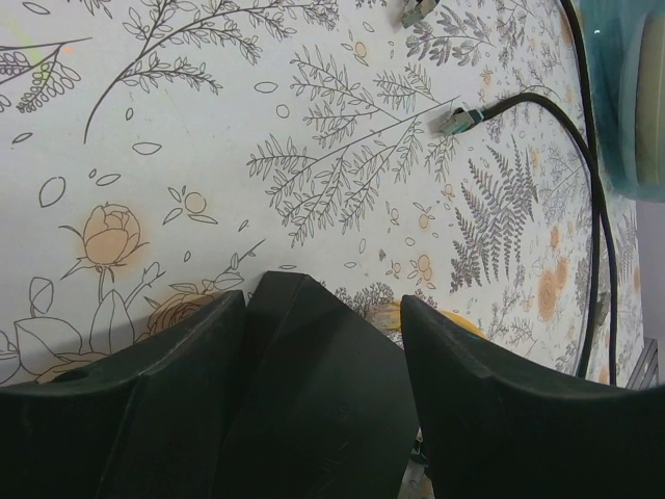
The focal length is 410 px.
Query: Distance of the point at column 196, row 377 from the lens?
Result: About 99 mm.
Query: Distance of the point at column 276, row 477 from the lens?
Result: About 137 mm.
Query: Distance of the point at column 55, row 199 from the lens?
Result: About 114 mm.
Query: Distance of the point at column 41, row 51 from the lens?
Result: About 112 mm.
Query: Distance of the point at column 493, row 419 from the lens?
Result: About 68 mm.
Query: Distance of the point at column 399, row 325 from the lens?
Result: About 219 mm.
